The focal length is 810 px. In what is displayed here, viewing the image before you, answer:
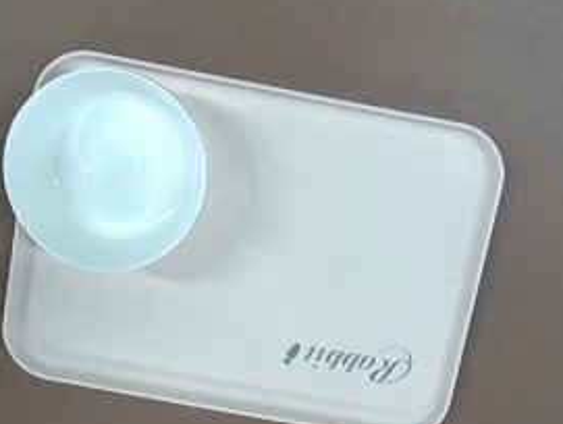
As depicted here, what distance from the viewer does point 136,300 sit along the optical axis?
542 millimetres

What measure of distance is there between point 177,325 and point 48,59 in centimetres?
19.3

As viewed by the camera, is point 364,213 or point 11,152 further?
point 364,213

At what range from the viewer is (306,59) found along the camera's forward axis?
0.517 meters

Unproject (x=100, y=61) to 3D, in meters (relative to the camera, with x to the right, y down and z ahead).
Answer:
(-0.115, -0.096, 0.516)

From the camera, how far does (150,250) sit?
19.38 inches

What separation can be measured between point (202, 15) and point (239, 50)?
1.27 inches

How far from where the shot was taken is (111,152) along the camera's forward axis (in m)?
0.510

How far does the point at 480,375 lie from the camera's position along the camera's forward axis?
0.552 metres

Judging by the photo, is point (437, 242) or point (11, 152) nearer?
point (11, 152)

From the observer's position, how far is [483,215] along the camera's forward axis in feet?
1.744

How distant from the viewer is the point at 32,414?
55.7 cm

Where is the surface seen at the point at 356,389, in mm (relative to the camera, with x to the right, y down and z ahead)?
(52, 123, 552)

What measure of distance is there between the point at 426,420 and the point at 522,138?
203 millimetres

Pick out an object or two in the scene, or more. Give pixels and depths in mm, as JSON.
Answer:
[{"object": "bowl", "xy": [104, 167], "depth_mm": 512}, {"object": "tray", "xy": [320, 244], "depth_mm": 536}]

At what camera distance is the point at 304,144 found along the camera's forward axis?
0.525 meters

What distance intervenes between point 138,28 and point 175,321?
0.194 m

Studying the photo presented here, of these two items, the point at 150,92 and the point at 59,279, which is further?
the point at 59,279
